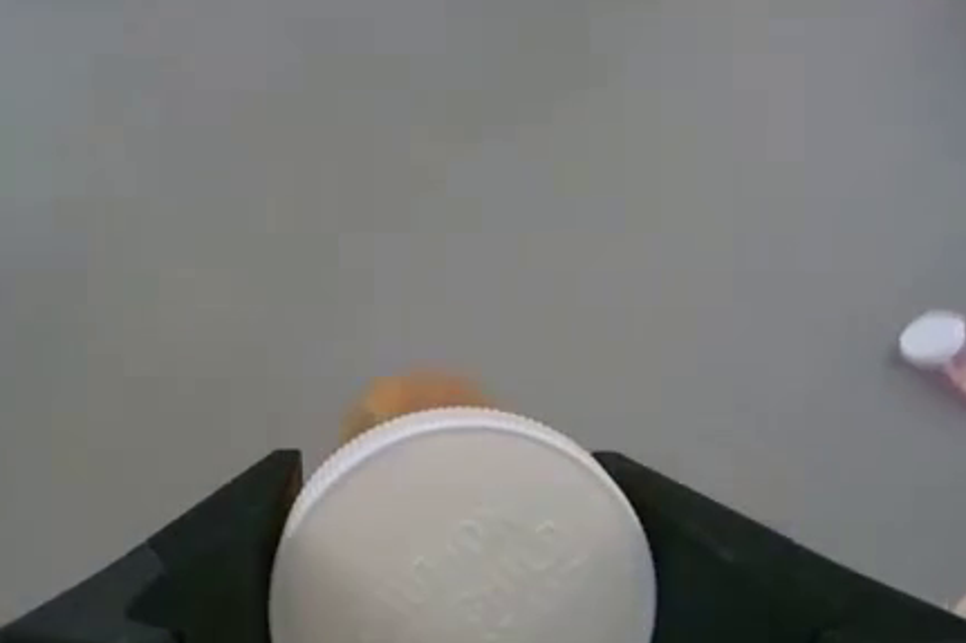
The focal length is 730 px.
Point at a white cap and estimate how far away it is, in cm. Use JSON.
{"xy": [460, 588], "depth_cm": 8.0}
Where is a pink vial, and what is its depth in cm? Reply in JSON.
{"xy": [935, 346], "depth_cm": 35.8}
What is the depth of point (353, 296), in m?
0.28
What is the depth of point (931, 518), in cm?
36.0
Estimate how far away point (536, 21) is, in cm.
31.3
